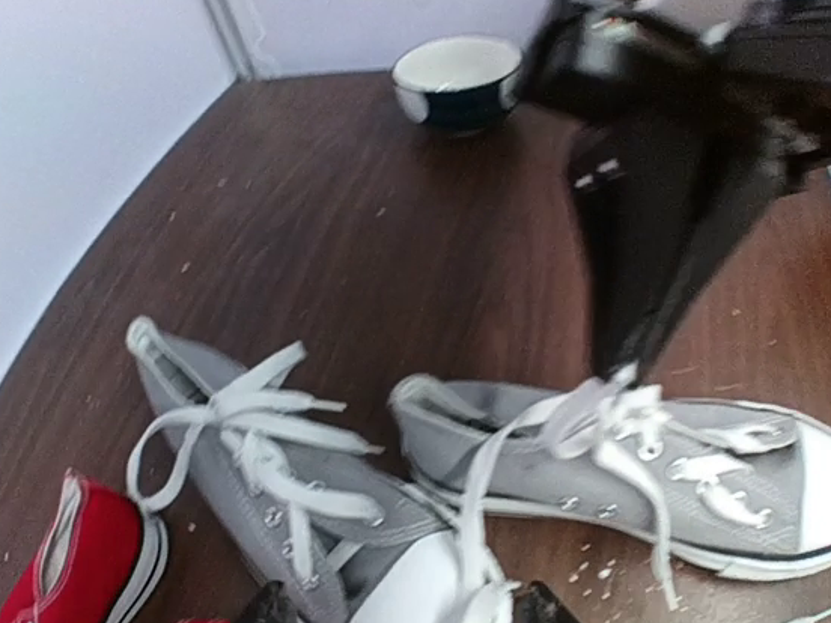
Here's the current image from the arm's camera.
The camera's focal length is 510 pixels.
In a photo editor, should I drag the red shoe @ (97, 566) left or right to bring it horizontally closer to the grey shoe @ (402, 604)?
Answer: right
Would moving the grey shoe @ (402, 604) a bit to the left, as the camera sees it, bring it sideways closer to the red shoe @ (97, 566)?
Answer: yes
